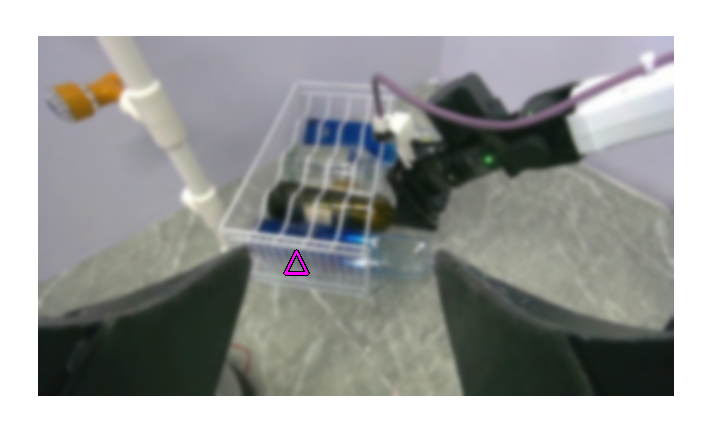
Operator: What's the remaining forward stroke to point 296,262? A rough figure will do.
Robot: 16cm
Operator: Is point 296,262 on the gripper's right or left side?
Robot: left
